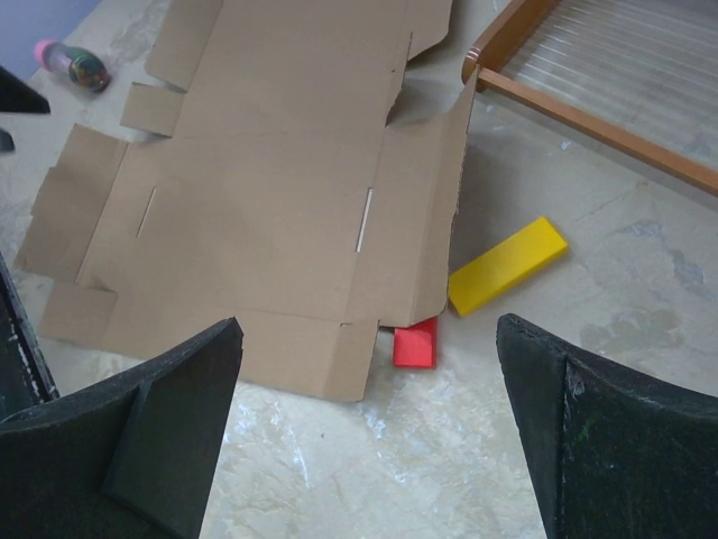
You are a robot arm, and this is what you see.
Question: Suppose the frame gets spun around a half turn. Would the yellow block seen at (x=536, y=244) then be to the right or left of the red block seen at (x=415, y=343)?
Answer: Left.

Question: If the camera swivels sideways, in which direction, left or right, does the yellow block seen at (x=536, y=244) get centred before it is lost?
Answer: Right.

